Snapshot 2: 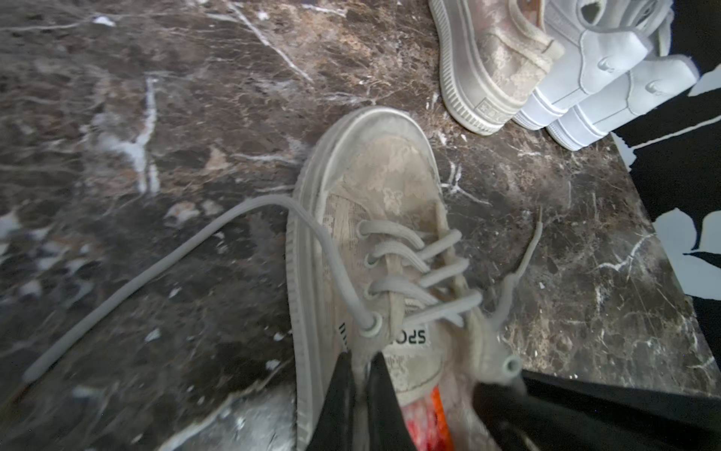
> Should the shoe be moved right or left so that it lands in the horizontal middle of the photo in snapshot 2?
left
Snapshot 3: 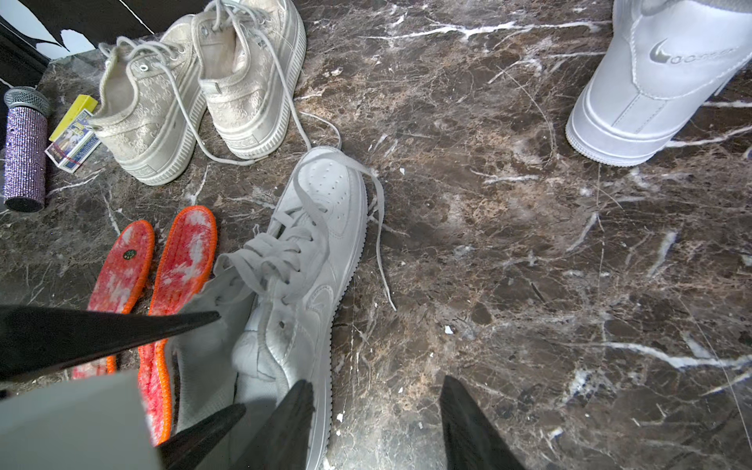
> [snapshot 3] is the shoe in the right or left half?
left
